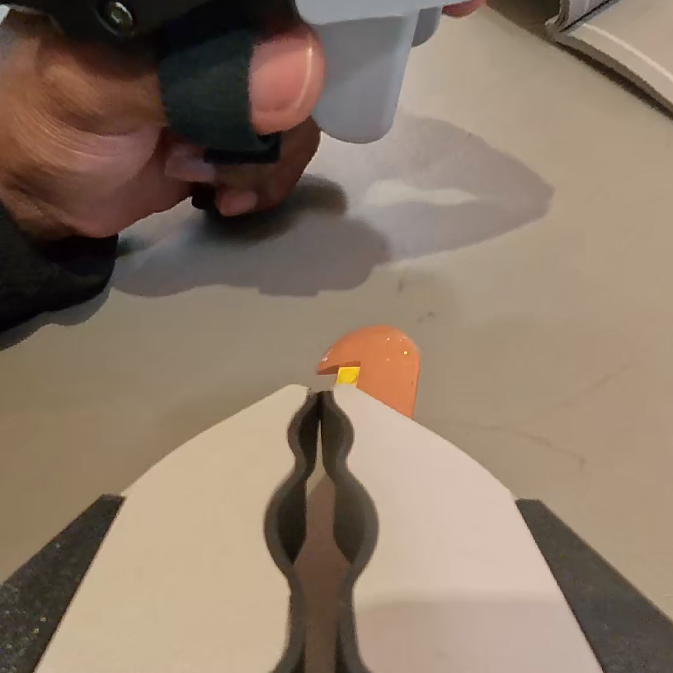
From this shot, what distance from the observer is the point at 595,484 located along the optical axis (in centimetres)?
15.5

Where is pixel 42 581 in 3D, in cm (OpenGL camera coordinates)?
(-3.6, -3.0, -7.6)

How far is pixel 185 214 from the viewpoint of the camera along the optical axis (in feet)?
0.914

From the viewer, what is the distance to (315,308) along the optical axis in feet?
0.726

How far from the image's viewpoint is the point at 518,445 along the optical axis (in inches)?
6.60

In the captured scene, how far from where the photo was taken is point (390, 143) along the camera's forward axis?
25.7 centimetres

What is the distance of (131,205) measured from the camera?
0.241 m

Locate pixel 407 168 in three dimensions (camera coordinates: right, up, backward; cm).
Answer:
(2.5, 5.6, -24.5)

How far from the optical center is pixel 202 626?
2.80 inches

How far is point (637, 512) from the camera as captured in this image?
0.148 metres

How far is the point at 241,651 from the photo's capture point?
0.223ft
